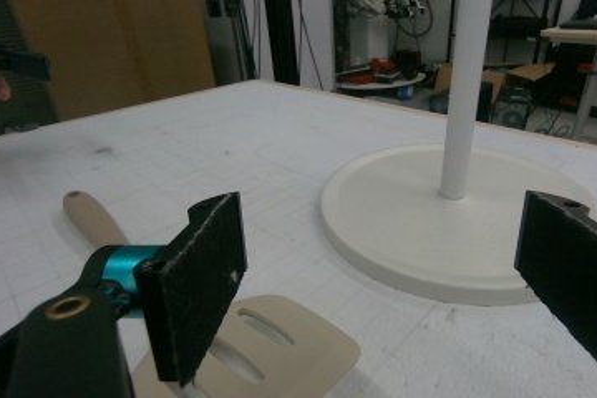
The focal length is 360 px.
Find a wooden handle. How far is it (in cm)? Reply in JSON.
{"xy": [88, 214], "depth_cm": 26.7}
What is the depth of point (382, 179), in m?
0.307
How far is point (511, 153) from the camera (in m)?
0.342
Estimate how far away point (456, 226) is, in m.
0.244
